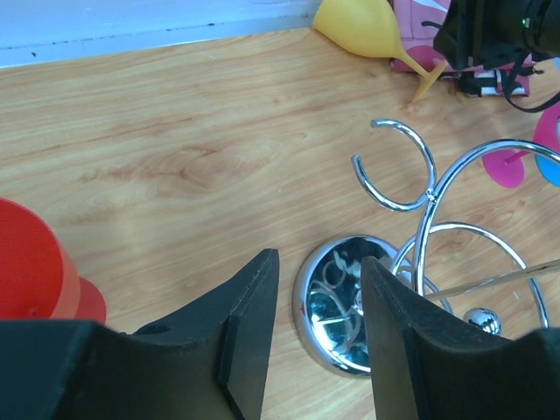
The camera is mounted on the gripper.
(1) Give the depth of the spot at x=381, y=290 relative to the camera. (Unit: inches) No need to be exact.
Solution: About 4 inches.
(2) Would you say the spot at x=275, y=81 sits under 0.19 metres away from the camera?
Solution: No.
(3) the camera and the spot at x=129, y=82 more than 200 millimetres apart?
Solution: Yes.
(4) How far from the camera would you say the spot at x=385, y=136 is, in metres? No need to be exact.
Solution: About 0.48 metres.
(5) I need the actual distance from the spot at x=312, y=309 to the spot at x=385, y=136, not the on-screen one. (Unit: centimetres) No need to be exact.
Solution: About 24 centimetres.
